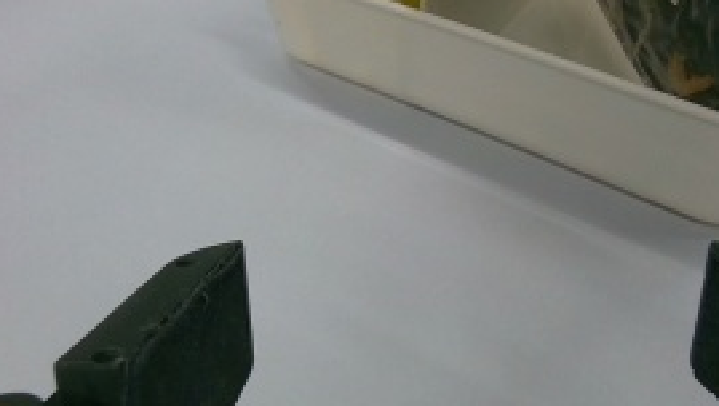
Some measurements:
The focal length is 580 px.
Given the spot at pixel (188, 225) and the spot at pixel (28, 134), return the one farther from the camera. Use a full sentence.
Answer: Of the pair the spot at pixel (188, 225) and the spot at pixel (28, 134), the one farther out is the spot at pixel (28, 134).
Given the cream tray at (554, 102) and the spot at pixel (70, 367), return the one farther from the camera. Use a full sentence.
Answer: Of the pair the cream tray at (554, 102) and the spot at pixel (70, 367), the one farther out is the cream tray at (554, 102).
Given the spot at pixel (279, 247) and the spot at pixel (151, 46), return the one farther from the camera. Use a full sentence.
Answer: Of the pair the spot at pixel (279, 247) and the spot at pixel (151, 46), the one farther out is the spot at pixel (151, 46).
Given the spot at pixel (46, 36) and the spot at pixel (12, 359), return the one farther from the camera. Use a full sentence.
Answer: Of the pair the spot at pixel (46, 36) and the spot at pixel (12, 359), the one farther out is the spot at pixel (46, 36).
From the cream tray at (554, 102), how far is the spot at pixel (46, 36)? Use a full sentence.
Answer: The distance of the cream tray at (554, 102) from the spot at pixel (46, 36) is about 245 mm.
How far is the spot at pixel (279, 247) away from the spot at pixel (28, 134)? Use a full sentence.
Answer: The spot at pixel (279, 247) and the spot at pixel (28, 134) are 123 mm apart.
